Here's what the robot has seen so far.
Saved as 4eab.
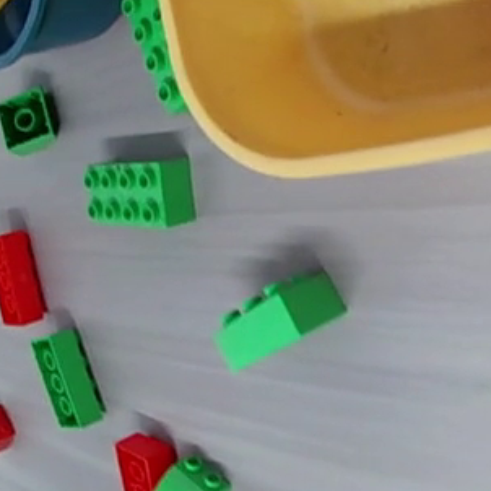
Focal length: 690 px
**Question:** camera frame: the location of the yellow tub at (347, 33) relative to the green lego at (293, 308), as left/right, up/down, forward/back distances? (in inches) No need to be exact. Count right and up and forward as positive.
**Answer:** [+1, +4, -1]

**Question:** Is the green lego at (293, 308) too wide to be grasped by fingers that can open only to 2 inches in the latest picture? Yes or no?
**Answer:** no

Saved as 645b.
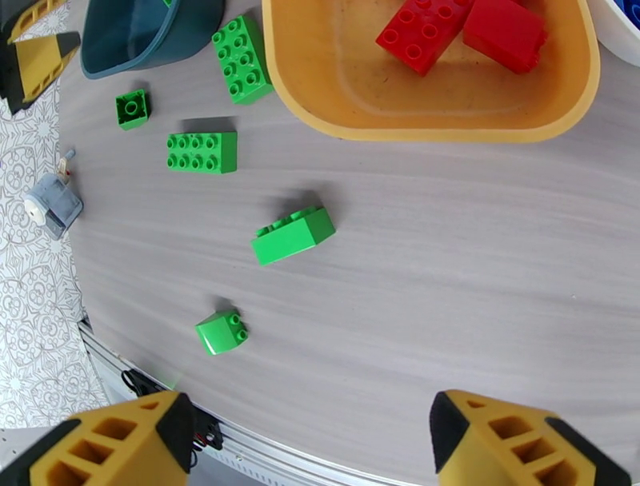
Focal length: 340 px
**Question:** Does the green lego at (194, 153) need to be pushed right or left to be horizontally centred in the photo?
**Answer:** right

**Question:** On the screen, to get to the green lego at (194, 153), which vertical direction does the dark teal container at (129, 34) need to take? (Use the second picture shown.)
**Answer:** down

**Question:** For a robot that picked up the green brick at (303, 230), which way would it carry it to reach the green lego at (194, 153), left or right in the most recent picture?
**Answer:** left

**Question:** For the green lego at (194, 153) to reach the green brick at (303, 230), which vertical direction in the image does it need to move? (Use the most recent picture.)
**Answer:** down

